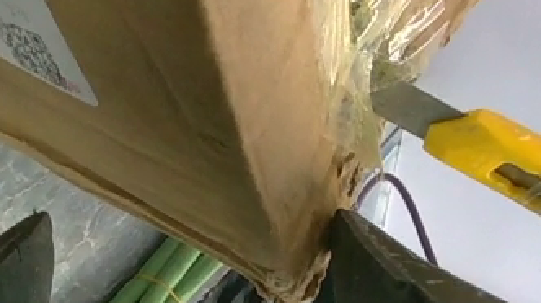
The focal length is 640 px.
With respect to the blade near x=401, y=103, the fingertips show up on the left side of the frame.
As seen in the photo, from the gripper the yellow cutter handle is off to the right.
